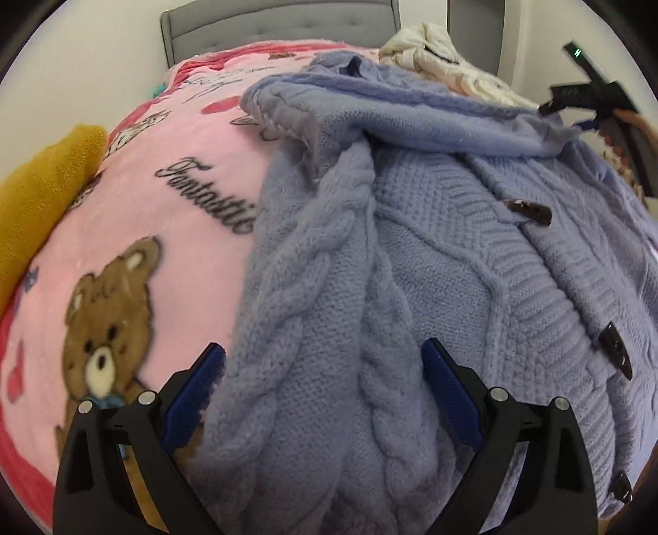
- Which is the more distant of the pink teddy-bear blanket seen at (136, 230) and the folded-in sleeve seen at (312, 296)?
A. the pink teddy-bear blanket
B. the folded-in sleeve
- A
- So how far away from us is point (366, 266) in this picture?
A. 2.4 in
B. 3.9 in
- B
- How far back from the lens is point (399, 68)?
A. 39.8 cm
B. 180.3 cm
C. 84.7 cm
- A
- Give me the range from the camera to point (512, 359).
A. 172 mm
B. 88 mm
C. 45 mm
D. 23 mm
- B
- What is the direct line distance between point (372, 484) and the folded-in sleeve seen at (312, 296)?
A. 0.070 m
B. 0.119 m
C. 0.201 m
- A
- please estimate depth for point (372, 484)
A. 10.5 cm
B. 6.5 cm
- B
